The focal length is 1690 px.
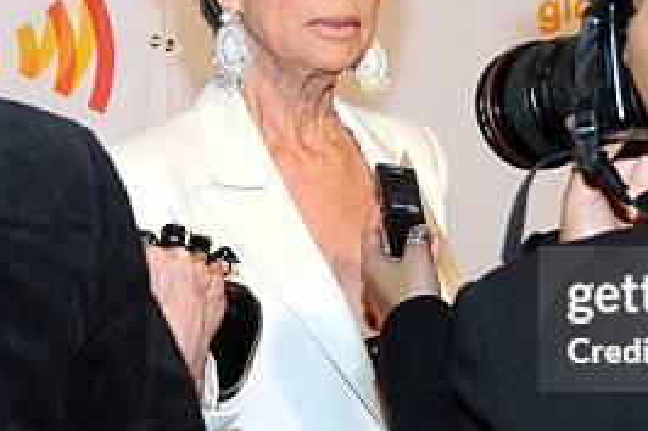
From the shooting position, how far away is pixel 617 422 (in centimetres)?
102

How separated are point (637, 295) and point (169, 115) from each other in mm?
1976

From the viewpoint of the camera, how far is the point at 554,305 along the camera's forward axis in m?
1.08

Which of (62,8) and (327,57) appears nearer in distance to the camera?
(327,57)

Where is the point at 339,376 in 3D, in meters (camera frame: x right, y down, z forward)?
(0.02, 0.19, 2.02)

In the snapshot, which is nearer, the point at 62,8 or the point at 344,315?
the point at 344,315

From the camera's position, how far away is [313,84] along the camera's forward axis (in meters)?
2.18

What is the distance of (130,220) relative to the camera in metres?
1.04

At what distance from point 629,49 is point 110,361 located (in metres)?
0.43

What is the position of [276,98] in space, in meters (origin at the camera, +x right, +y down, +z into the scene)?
(-0.06, -0.15, 2.19)

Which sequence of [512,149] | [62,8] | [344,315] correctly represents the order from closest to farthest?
1. [512,149]
2. [344,315]
3. [62,8]

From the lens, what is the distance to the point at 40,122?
1.00m

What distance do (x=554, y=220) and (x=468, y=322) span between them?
87.8 inches

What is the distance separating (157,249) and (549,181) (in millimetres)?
1764

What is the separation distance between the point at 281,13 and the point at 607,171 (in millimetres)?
880

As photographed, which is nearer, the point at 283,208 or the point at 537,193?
the point at 283,208

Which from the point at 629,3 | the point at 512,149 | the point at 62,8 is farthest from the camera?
the point at 62,8

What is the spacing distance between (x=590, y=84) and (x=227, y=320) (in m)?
0.56

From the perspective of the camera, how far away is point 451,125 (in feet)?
10.4

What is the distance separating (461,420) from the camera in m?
1.08

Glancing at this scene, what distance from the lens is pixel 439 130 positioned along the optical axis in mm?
3169

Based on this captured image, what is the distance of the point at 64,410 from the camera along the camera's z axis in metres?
1.03

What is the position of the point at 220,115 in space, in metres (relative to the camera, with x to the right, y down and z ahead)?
(-0.13, -0.13, 2.14)
